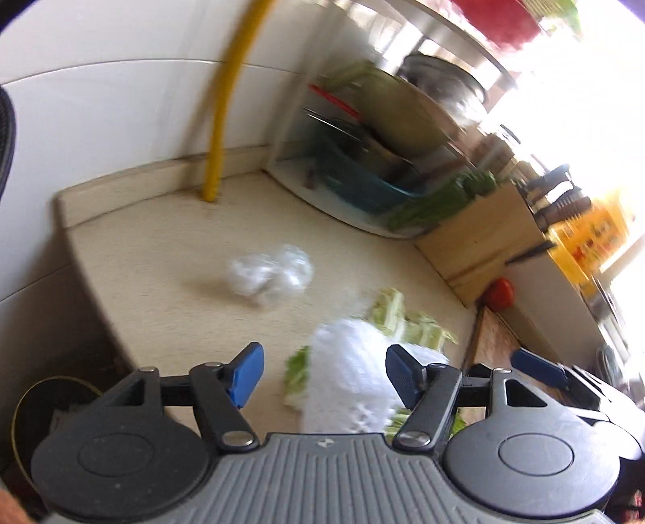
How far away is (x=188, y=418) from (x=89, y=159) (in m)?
0.255

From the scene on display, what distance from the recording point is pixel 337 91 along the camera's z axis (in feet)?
1.210

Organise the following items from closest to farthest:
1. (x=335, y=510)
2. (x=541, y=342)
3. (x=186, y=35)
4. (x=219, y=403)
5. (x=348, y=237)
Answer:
(x=335, y=510) → (x=219, y=403) → (x=186, y=35) → (x=348, y=237) → (x=541, y=342)

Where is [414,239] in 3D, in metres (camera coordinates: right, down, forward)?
(0.172, -0.070, 0.555)

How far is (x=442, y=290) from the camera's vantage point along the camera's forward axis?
49.7 centimetres

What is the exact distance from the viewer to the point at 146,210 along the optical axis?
293 mm

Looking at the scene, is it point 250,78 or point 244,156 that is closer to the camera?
point 250,78

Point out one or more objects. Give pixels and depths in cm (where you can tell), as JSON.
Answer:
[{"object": "white crumpled paper towel", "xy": [347, 379]}, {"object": "crumpled clear plastic wrap", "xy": [270, 274]}, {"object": "beige counter", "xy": [161, 258], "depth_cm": 26.9}, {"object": "dark bin", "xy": [48, 407]}]

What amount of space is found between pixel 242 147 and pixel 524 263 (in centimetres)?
55.5

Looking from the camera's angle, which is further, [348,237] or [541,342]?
[541,342]

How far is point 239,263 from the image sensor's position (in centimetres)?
27.3

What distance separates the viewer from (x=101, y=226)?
24.9 centimetres

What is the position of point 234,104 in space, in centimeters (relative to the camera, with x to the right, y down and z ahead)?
(-11.0, -21.0, 31.2)

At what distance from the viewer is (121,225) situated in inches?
10.39

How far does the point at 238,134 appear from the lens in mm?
363

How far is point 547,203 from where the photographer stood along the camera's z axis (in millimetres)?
400

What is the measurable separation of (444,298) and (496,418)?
1.475 ft

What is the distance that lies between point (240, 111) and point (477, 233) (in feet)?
1.334
